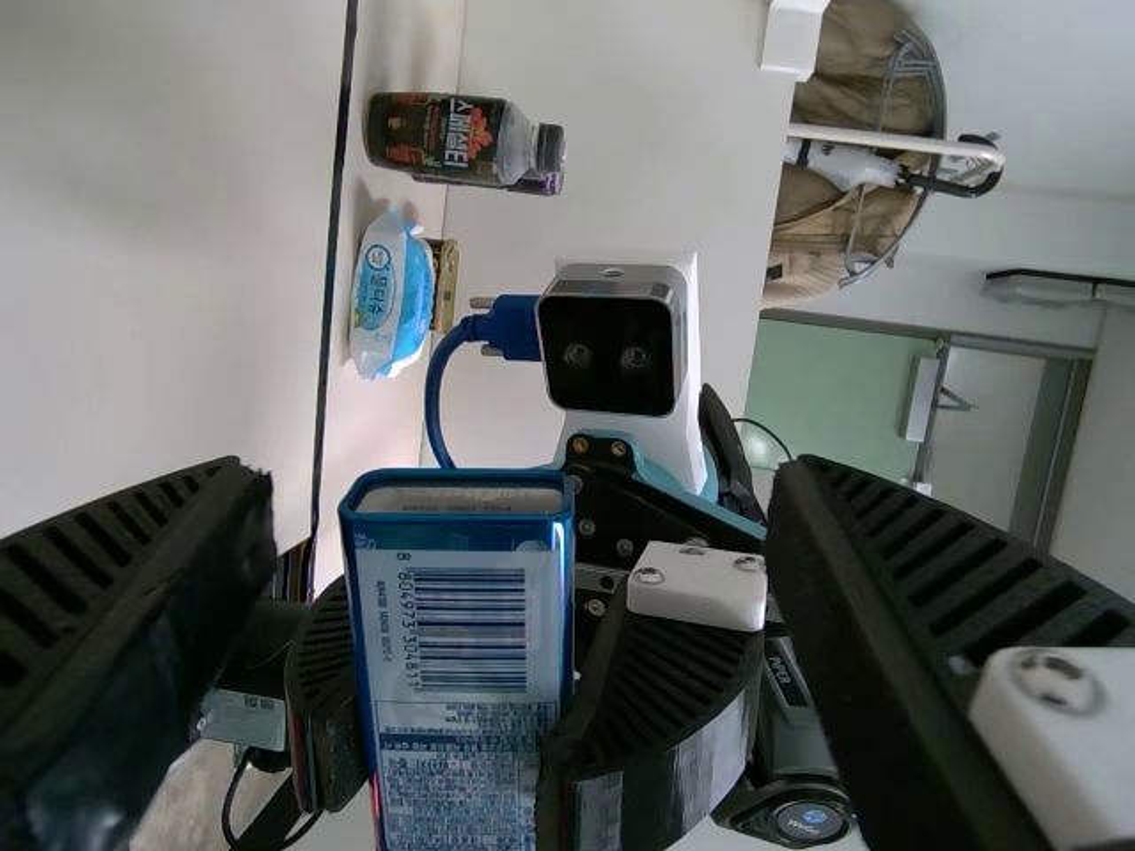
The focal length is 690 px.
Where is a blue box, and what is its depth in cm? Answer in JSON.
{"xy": [463, 658], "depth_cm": 11.8}
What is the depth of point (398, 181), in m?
0.674
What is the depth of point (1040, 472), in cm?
260.5
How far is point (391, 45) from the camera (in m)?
0.613
